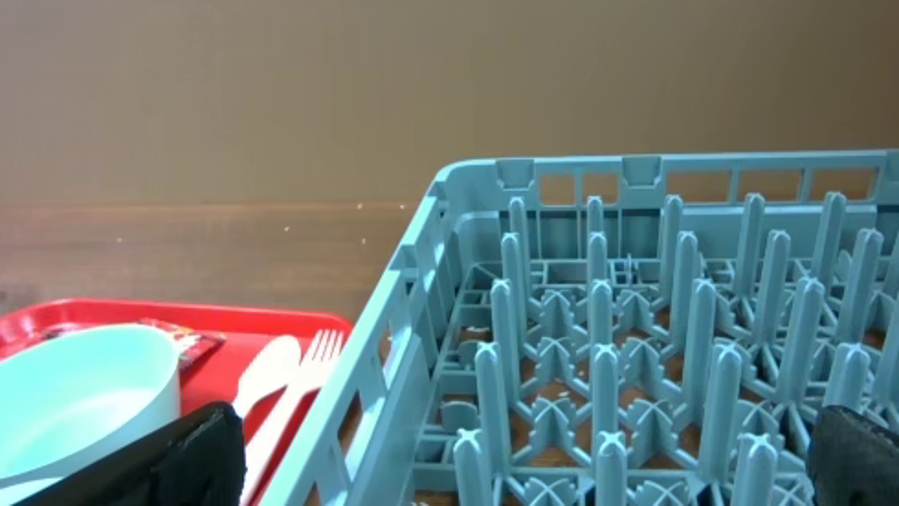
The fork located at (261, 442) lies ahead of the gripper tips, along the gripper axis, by 17 centimetres.
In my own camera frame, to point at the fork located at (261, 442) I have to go down.
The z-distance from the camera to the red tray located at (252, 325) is 44 centimetres.
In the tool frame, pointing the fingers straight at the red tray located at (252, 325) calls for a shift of 20 centimetres to the left and 18 centimetres down.
